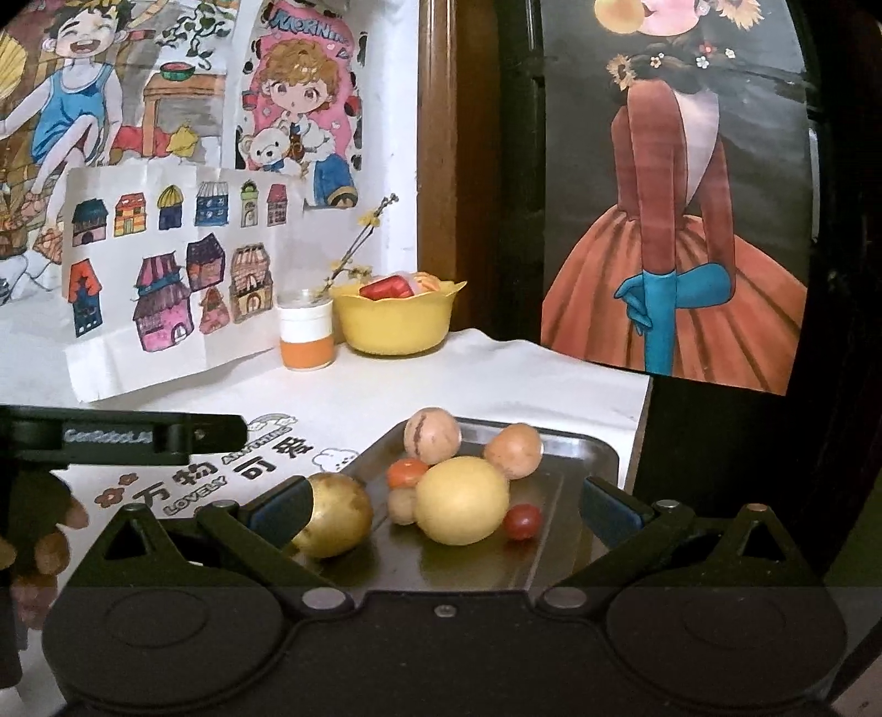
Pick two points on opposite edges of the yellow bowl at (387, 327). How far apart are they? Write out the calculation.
True size ≈ 16.9 cm
Edges: (338, 320), (450, 317)
Apparent size = √((450 − 338)² + (320 − 317)²) = 112 px
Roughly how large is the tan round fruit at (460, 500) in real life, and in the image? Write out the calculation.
True size ≈ 5.7 cm
Edges: (416, 500), (509, 500)
Apparent size = 509 − 416 = 93 px
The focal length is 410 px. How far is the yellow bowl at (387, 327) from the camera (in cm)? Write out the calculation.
Distance = focal length × true size ÷ apparent size = 410 × 16.9 ÷ 112 = 61.9 cm
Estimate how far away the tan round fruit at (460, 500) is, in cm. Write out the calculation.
Distance = focal length × true size ÷ apparent size = 410 × 5.7 ÷ 93 = 25.1 cm
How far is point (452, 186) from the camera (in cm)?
67.0
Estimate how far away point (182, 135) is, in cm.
36.0
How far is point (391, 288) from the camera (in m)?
0.581
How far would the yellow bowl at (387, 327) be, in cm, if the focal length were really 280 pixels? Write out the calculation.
Distance = focal length × true size ÷ apparent size = 280 × 16.9 ÷ 112 = 42.2 cm
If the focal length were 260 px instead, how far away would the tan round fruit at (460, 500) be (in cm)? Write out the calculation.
Distance = focal length × true size ÷ apparent size = 260 × 5.7 ÷ 93 = 15.9 cm
